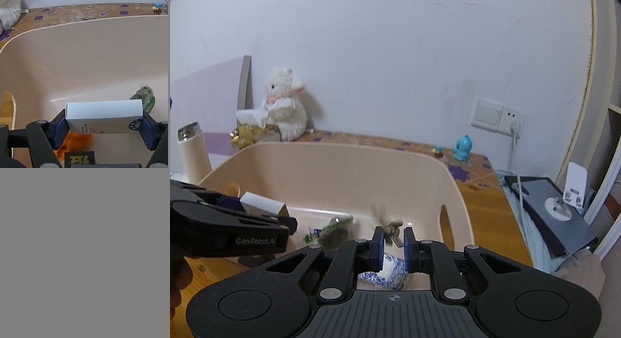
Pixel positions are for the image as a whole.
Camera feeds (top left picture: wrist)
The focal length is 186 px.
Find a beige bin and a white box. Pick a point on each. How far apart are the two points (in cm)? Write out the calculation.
Beige bin: pixel (129, 46), depth ≈ 25.5 cm
White box: pixel (103, 117), depth ≈ 12.7 cm
Difference in the image plane ≈ 7.3 cm
Depth difference = 25.5 - 12.7 = 12.8 cm
Distance = √(difference in the image plane² + depth difference²) = √(7.3² + 12.8²) = 14.7 cm
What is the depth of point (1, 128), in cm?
8.8
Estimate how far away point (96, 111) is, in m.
0.130
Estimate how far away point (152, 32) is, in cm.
25.1
